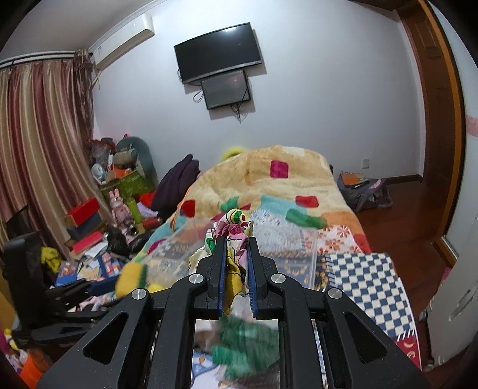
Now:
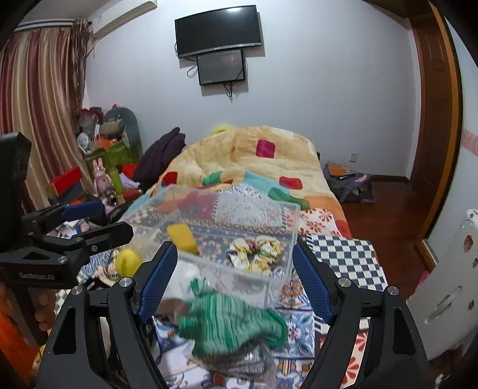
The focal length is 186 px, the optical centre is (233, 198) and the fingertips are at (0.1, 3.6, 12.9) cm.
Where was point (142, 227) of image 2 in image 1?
[167, 260]
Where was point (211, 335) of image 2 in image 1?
[241, 359]
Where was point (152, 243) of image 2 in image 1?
[178, 276]
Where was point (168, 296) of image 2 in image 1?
[199, 329]
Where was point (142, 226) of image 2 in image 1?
[166, 258]
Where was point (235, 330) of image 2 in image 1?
[263, 354]
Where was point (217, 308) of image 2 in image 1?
[245, 336]
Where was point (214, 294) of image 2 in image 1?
[242, 324]
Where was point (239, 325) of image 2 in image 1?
[266, 349]
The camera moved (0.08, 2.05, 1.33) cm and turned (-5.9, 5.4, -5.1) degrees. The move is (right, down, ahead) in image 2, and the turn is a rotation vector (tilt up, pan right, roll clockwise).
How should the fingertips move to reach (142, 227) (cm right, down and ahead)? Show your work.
Same point in image 1: (167, 260)
Lens distortion: small
Corrected for the turn = (167, 260) rotated by (5.9, -5.4, 5.1) degrees = (144, 234)
Parallax in y = 234 − 227 = 7 px, too small to triangulate
Estimated depth ≈ 29.4 cm
Right of the camera ≈ -16.0 cm
Down from the camera ≈ 5.1 cm
From the fingertips = (right, down, depth) − fingertips = (-16.0, 5.1, 29.4) − (0.1, 3.6, 12.9) = (-16.1, 1.5, 16.5) cm
Between the fingers? no
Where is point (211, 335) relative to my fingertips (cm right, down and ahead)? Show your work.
Same point in image 1: (241, 359)
Lens distortion: too large to triangulate
Estimated depth ≈ 11.2 cm
Right of the camera ≈ -1.7 cm
Down from the camera ≈ 10.4 cm
From the fingertips = (right, down, depth) − fingertips = (-1.7, 10.4, 11.2) − (0.1, 3.6, 12.9) = (-1.8, 6.8, -1.7) cm
Between the fingers? no
